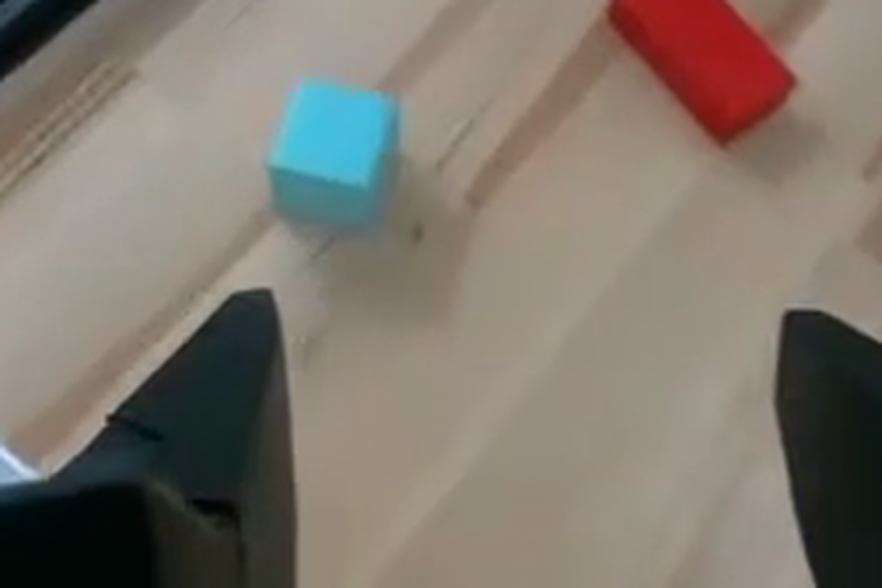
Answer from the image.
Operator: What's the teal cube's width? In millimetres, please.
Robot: 36 mm
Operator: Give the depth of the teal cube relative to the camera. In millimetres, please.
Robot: 311 mm
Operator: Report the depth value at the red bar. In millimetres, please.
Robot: 360 mm
